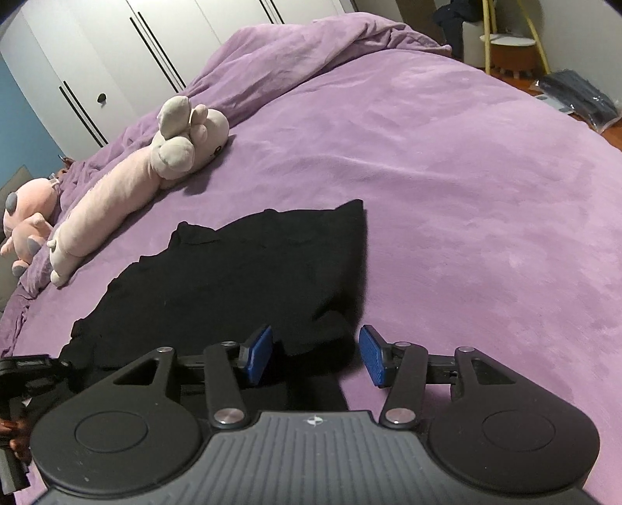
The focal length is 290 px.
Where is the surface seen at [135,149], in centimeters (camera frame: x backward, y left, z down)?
(-68.8, 52.5, -33.3)

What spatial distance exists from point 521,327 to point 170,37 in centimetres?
221.5

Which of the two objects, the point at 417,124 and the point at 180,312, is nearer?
the point at 180,312

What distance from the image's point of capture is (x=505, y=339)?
132mm

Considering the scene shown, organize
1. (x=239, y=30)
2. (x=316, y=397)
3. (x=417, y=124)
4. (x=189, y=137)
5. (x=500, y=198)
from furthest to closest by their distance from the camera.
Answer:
(x=239, y=30)
(x=189, y=137)
(x=417, y=124)
(x=500, y=198)
(x=316, y=397)

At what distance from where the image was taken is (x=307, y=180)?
1.051ft

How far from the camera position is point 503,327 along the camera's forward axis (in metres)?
0.138

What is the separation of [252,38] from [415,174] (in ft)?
2.734

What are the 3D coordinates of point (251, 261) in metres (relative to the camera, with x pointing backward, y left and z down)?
(-0.255, 0.056, -0.001)

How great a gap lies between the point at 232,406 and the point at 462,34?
2213 mm

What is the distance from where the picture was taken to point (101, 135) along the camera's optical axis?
1.663 m

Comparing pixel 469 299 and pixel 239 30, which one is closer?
pixel 469 299

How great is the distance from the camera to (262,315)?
0.620ft

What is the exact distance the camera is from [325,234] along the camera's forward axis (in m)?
0.236

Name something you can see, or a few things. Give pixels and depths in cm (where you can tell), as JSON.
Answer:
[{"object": "purple bed", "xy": [466, 175], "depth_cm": 22.5}, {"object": "long pale plush toy", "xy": [128, 182], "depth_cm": 50.2}, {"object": "pink plush", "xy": [27, 217]}, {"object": "black garment", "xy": [248, 267], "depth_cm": 25.1}, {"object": "yellow-legged stand", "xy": [487, 39]}]

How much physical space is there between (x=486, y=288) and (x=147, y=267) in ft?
1.255

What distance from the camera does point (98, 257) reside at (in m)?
0.541

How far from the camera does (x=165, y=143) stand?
43.5 centimetres
